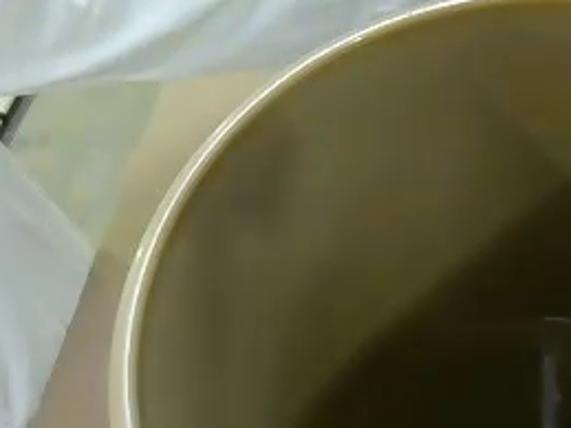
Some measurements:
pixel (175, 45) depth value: 0.46m.
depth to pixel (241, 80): 0.66m.
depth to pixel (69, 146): 2.09m.
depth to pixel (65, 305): 0.54m.
